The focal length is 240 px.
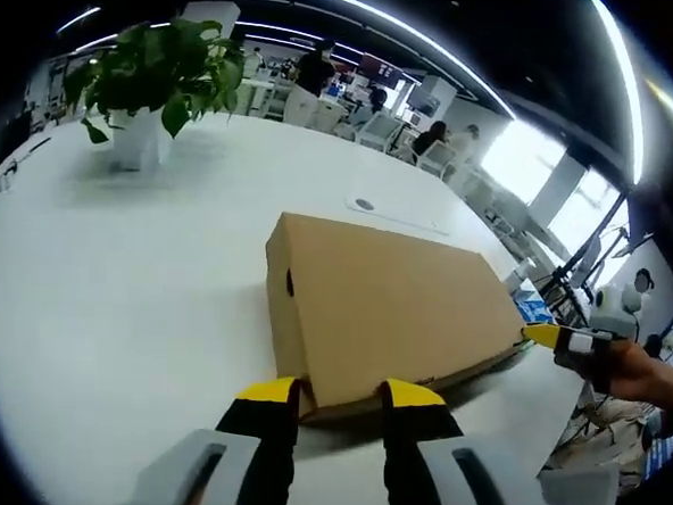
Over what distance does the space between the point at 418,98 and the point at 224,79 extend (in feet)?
11.11

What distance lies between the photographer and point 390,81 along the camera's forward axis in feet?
8.04

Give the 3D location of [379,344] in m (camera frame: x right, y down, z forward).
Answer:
(0.024, 0.052, 0.129)

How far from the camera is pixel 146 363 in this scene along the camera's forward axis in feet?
0.45

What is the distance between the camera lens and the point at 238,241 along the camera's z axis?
0.28 meters

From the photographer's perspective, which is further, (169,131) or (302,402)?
(169,131)

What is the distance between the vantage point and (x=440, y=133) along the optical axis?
2.50m

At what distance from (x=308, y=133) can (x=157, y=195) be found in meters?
0.66

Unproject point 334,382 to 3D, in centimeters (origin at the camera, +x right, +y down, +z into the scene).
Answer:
(-0.1, 6.2, 10.3)

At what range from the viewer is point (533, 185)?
312.9 cm

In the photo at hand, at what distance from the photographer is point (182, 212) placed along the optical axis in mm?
284

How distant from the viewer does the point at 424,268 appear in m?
0.20

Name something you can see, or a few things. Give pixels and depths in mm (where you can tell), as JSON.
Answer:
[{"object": "white table", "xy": [105, 281]}, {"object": "closed brown cardboard shoe box", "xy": [382, 309], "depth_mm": 149}]

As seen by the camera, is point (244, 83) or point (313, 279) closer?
point (313, 279)

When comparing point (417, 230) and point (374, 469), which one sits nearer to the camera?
point (374, 469)

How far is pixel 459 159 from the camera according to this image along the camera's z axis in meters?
2.88

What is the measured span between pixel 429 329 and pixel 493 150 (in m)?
5.24

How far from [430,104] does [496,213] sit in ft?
7.27
